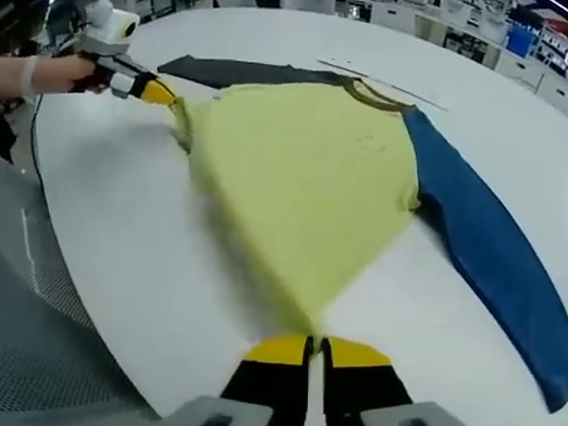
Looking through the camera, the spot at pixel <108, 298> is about 19.3 centimeters away.
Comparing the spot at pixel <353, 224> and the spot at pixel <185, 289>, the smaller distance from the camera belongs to the spot at pixel <185, 289>.
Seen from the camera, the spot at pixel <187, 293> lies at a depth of 19.9 centimeters.
